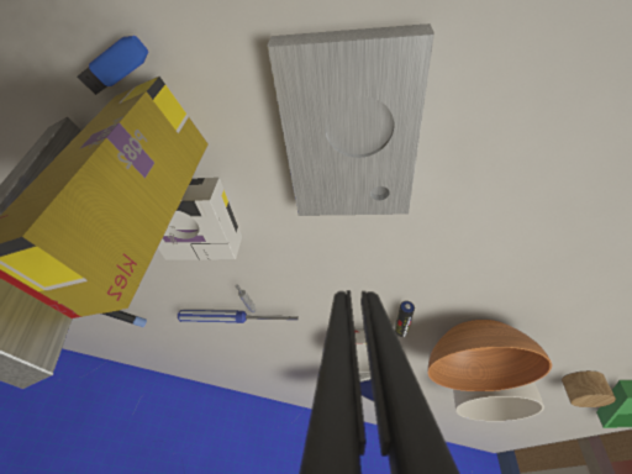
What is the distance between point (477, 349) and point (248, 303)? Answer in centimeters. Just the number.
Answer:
26.9
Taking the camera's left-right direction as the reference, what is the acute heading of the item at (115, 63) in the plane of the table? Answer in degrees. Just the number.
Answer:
29
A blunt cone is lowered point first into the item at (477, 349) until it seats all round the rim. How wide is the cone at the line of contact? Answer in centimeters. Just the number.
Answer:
11.3
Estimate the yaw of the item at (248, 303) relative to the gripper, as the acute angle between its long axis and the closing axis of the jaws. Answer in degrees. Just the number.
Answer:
77
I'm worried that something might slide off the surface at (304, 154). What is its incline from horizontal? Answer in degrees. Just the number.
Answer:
0
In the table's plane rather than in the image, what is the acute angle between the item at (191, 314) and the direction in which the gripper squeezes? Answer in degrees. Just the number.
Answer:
5
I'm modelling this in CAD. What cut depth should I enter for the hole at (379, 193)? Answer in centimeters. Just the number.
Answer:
0.5
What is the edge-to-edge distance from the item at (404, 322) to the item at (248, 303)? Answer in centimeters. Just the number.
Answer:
14.8
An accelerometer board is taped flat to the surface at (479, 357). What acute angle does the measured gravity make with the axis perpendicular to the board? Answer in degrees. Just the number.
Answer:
45
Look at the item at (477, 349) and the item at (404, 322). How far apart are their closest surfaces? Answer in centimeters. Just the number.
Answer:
3.0
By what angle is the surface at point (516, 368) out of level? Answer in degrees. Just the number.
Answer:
63
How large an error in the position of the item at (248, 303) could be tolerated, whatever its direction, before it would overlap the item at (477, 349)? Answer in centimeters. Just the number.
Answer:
18.9
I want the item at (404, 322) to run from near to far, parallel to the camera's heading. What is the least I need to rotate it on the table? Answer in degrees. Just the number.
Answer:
6
